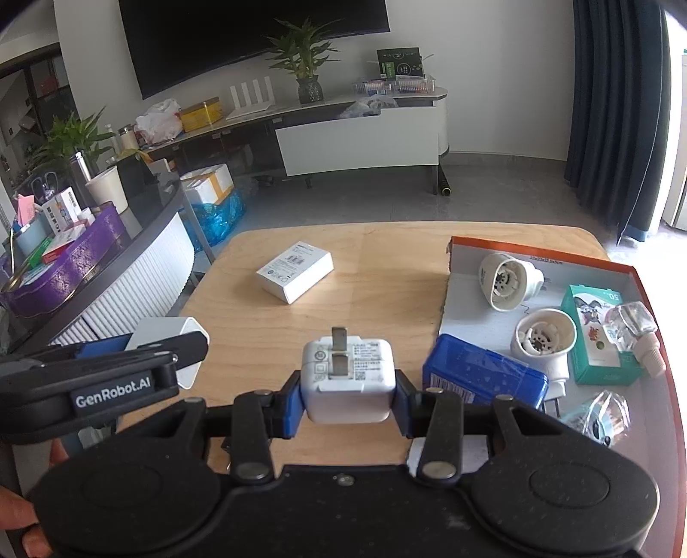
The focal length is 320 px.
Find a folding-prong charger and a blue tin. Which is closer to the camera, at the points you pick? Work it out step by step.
Folding-prong charger: at (348, 380), depth ≈ 11.3 cm
Blue tin: at (485, 371), depth ≈ 19.4 cm
Comparison: 11.3 < 19.4
Closer: folding-prong charger
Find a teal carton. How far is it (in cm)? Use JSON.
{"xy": [601, 335], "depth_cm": 21.7}
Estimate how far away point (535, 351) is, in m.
0.211
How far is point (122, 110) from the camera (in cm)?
134.3
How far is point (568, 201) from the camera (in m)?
1.137
